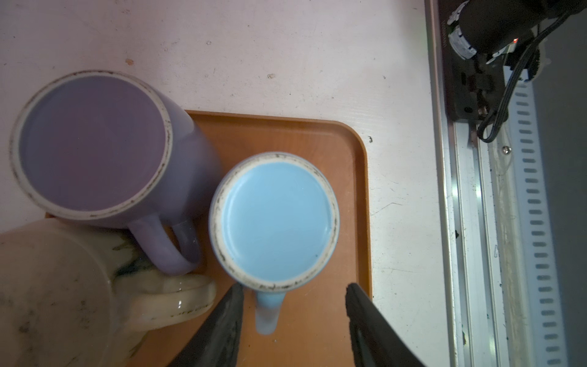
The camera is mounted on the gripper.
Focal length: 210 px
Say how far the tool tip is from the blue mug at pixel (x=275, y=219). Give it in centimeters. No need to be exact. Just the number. 3
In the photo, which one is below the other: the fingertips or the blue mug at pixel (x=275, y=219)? the fingertips
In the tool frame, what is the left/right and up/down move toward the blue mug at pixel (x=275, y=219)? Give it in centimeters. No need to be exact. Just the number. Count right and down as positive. [-1, -3]
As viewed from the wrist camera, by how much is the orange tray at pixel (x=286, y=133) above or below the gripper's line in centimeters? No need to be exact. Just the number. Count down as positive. -3
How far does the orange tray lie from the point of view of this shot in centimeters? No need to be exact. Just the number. 20
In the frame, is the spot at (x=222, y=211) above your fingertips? yes
